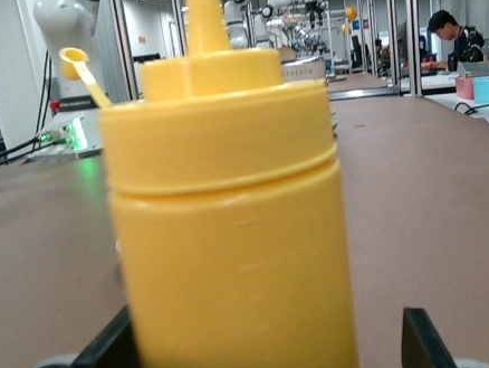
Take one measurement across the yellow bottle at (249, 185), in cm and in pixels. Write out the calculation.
Actual span ≈ 5.6 cm
Edges: (109, 202), (339, 175)
Apparent span = √((339 - 109)² + (202 - 175)²) = 232 px
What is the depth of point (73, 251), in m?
0.462
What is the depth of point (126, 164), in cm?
9.6
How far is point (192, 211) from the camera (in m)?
0.092
